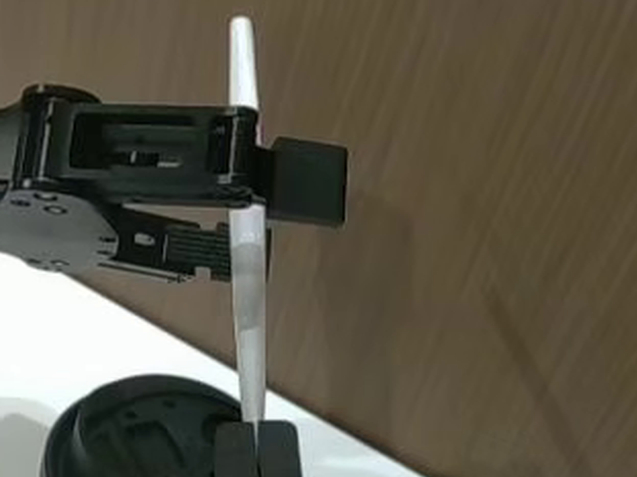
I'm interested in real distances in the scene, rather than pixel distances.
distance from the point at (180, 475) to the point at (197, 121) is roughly 13.0 centimeters
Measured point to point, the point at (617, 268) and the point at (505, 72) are 9.7 centimeters apart.
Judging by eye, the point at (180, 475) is 25.2 centimeters from the camera.
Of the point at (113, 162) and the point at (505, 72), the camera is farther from the point at (505, 72).
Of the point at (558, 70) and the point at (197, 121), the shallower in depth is the point at (197, 121).
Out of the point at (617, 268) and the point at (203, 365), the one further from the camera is the point at (203, 365).
